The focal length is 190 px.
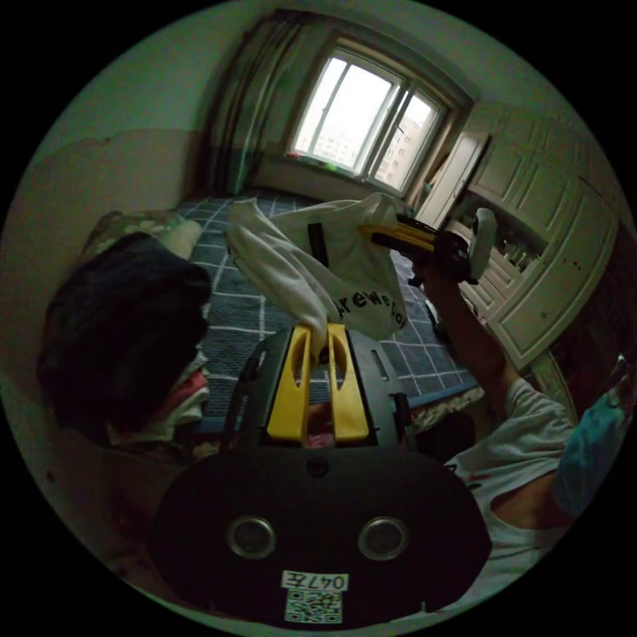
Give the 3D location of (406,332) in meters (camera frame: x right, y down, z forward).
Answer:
(0.429, 0.044, 0.877)

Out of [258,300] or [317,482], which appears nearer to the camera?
[317,482]

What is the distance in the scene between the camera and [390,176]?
6.129 feet

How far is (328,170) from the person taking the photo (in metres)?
1.612

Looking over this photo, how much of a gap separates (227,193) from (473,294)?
243.4cm

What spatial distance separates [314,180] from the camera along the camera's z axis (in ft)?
5.553

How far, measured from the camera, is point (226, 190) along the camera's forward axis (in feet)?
4.376

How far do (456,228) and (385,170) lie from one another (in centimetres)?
116.1

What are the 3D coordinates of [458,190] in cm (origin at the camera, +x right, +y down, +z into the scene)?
(139.8, -135.3, 129.0)

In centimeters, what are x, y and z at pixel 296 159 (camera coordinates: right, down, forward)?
(-24.9, -170.1, 148.8)

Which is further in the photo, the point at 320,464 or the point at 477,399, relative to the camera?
the point at 477,399

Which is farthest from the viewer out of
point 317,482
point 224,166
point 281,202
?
point 281,202

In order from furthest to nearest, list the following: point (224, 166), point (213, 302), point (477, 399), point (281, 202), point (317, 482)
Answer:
1. point (281, 202)
2. point (224, 166)
3. point (477, 399)
4. point (213, 302)
5. point (317, 482)

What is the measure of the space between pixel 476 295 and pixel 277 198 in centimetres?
209.5

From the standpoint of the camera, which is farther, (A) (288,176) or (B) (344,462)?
(A) (288,176)

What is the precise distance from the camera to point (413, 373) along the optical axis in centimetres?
70.4

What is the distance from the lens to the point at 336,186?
5.824 ft

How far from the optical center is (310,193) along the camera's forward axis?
1813 mm

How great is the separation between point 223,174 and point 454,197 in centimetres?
223.5

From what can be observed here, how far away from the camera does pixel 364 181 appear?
1761mm

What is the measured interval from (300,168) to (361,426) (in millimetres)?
2267

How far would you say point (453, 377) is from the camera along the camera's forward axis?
778mm

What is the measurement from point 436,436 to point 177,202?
86.70 inches
